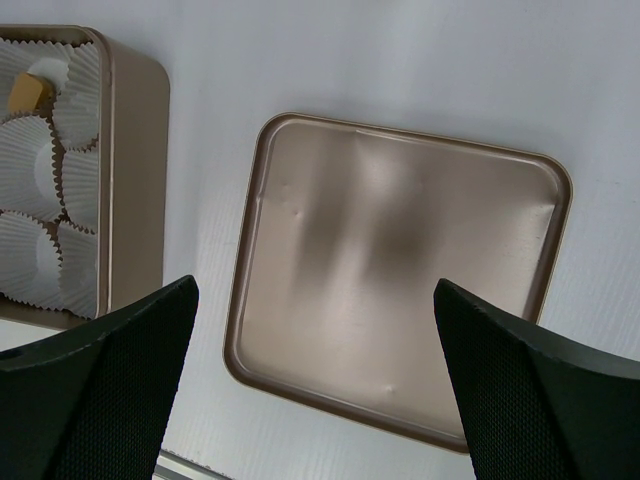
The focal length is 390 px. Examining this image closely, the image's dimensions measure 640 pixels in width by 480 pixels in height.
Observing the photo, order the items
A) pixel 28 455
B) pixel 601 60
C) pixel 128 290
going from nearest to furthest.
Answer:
pixel 28 455, pixel 601 60, pixel 128 290

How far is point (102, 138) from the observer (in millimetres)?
221

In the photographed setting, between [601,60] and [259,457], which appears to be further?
[259,457]

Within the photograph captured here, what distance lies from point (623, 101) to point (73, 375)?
26.7 centimetres

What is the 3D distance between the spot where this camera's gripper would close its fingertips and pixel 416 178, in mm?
118

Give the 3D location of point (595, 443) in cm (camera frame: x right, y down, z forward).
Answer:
(4.5, 3.4, 6.4)

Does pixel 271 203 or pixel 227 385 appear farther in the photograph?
pixel 227 385

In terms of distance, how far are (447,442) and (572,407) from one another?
21.0cm

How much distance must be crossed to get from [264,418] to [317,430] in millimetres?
39

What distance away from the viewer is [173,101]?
0.881 ft

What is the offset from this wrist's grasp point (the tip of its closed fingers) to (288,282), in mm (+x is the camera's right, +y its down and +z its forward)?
(-19, 11, 113)

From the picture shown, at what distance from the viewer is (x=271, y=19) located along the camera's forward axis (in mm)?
246

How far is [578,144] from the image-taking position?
21.4 cm

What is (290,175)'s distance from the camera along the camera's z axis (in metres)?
0.252

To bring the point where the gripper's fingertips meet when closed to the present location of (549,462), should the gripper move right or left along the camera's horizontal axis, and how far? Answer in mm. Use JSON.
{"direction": "right", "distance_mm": 48}

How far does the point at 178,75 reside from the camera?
10.45 inches

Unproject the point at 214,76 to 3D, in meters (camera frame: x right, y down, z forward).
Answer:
(-0.071, -0.109, 0.259)

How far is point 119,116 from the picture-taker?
0.225m

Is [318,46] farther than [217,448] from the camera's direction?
No

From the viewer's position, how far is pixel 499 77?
0.720ft

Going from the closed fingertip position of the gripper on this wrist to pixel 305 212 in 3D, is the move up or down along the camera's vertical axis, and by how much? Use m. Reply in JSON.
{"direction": "up", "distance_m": 0.035}

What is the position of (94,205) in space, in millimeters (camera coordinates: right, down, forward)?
(-150, -23, 257)

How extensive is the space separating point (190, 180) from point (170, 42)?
9.4cm

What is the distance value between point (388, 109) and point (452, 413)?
0.194 meters

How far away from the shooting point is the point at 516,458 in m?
0.088

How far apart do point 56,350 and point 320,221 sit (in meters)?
0.184

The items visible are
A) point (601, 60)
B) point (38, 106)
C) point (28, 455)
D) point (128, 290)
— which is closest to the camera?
point (28, 455)
